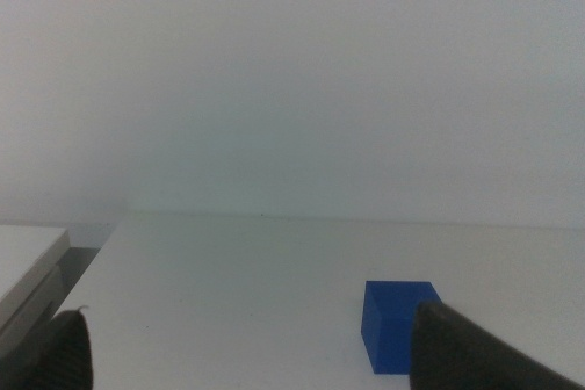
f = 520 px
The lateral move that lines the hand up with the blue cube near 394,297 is 12 centimetres to the right.
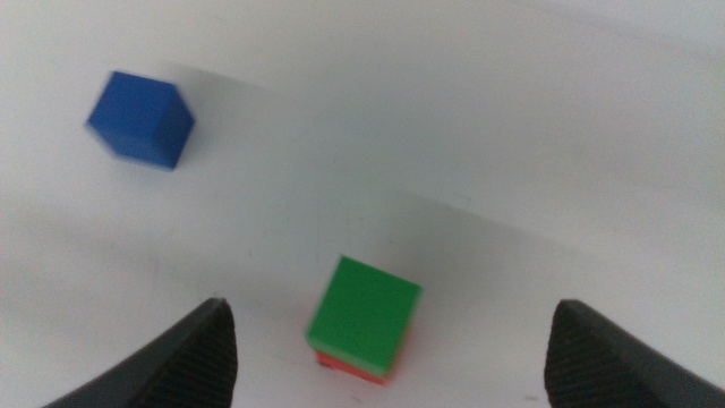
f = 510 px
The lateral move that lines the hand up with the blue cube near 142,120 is 17 centimetres to the left.
